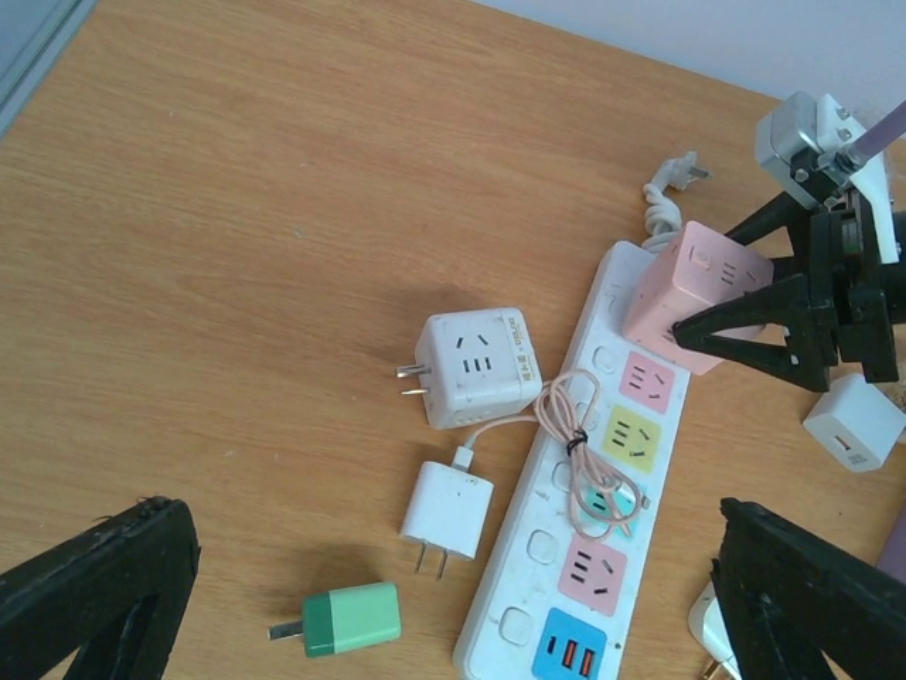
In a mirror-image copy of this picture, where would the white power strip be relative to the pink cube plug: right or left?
right
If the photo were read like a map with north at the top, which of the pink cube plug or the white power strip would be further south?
the white power strip
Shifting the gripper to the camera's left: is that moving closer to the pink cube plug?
no
